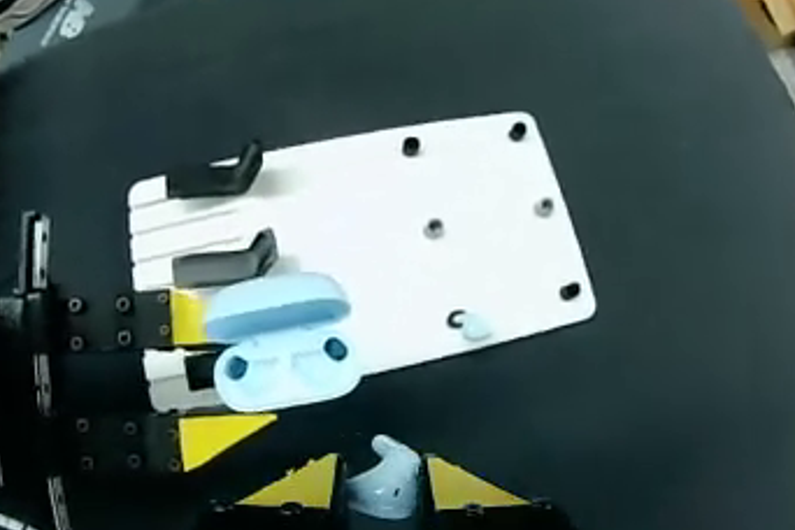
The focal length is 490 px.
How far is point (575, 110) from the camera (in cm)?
35.8
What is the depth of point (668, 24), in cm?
40.0
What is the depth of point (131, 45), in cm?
35.2
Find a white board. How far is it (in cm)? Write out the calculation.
Location: (352, 203)
Edge pixels: (334, 139), (380, 369)
Size in the image = sqrt((380 - 334)**2 + (369 - 139)**2) = 235 px
Real size ~ 15.7 cm
Distance = focal length * real size / size in the image = 490 * 15.7 / 235 = 32.7 cm
